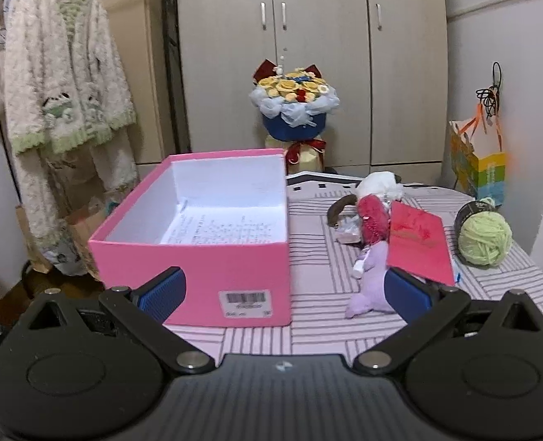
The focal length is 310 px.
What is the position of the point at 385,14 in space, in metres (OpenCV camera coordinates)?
(0.424, -0.762, 0.912)

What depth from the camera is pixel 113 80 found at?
0.995m

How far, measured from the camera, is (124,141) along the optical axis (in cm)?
120.9

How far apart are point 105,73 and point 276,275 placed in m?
1.119

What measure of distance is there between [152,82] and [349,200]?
1.046 m

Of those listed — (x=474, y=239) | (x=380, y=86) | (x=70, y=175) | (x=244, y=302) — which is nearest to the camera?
(x=244, y=302)

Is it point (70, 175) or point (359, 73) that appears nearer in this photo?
point (359, 73)

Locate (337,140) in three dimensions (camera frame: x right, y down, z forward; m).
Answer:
(0.253, -0.307, 1.152)

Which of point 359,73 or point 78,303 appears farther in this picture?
point 359,73

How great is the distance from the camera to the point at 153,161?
1.304 meters

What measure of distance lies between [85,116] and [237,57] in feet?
1.944

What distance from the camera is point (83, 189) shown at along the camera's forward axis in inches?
52.13

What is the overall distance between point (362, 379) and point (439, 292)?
0.057m

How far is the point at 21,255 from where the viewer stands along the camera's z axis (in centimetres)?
123.3

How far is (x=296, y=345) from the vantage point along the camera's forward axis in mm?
299

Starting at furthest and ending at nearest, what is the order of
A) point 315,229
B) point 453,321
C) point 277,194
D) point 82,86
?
point 82,86 → point 277,194 → point 315,229 → point 453,321

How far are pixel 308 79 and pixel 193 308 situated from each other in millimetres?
783

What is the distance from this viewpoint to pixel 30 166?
770mm

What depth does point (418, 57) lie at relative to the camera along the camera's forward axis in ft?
3.234

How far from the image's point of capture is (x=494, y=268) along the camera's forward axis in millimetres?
363

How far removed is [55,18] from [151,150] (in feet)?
2.373

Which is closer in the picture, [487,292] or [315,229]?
[487,292]

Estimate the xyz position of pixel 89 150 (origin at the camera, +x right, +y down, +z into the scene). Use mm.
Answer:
(-794, -290, 1155)
